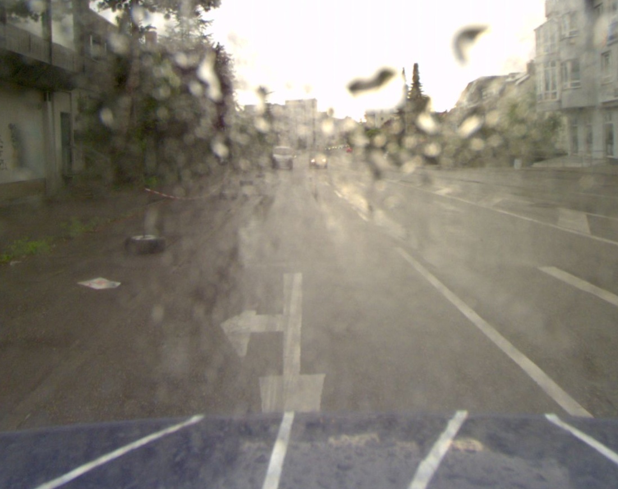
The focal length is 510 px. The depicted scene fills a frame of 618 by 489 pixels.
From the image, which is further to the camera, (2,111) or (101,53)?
(101,53)

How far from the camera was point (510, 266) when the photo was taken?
7245mm

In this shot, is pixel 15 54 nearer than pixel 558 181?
Yes

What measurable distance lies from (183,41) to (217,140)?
269 inches

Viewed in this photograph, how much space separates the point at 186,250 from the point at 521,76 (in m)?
61.5

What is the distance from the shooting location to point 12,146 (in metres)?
14.5

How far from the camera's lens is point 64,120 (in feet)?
57.3

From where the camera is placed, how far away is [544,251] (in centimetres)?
808

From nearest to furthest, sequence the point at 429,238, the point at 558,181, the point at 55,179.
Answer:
the point at 429,238
the point at 55,179
the point at 558,181

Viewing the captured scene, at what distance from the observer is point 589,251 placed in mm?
7980

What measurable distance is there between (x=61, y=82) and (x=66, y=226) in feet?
22.5

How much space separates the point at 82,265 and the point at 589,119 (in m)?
31.5

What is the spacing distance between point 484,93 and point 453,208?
5952 cm

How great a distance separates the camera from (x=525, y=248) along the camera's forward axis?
8.30 meters

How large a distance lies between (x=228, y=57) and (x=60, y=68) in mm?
15788

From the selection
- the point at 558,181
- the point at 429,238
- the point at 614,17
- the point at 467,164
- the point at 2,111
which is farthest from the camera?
the point at 467,164

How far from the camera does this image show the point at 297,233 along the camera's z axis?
1050 cm

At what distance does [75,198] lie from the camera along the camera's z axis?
1615 centimetres

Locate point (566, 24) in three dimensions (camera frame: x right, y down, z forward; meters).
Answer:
(15.41, -13.13, 29.39)

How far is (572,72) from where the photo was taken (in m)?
29.2

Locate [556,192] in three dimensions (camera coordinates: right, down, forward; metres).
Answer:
(8.04, -1.78, 16.97)

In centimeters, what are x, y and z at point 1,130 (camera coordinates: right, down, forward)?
(-877, -323, 1384)

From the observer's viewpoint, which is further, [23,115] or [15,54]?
[23,115]
